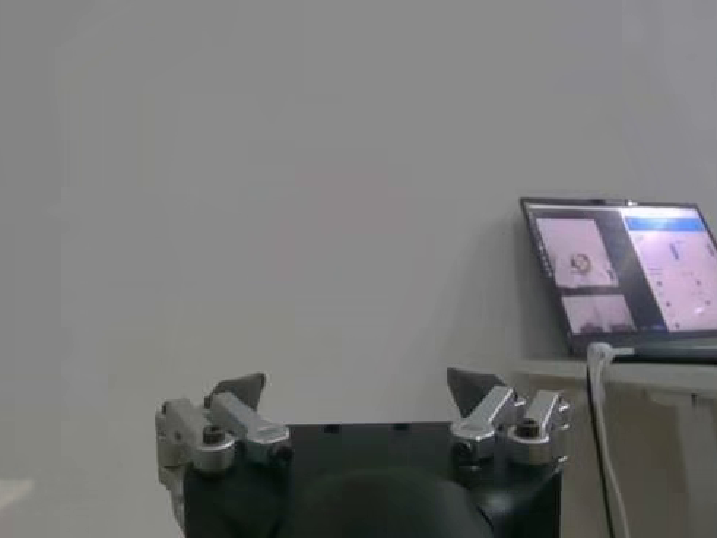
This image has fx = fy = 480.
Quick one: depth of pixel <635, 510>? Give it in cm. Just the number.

55.9

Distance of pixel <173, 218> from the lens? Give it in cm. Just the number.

64.6

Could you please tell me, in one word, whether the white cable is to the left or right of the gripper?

Right

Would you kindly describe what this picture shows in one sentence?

A black and silver robot gripper with its two jaws apart faces a plain grey wall, with an open laptop on a pale surface and a white cable off to the right.

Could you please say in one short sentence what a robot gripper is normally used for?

It is used for grasping and holding objects.

